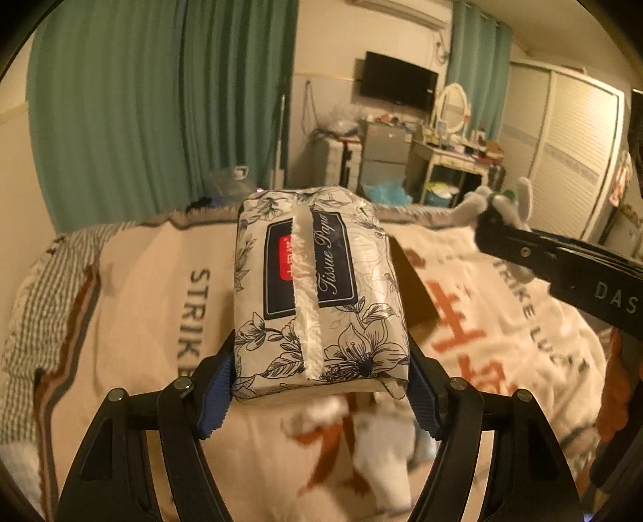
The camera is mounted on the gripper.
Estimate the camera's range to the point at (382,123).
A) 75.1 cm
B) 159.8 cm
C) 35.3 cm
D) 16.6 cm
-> B) 159.8 cm
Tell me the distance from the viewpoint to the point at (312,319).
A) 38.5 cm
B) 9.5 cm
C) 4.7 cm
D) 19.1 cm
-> B) 9.5 cm
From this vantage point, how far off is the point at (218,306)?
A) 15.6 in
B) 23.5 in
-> A) 15.6 in
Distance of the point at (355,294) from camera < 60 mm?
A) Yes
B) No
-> B) No
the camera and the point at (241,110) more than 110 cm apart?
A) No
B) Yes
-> B) Yes
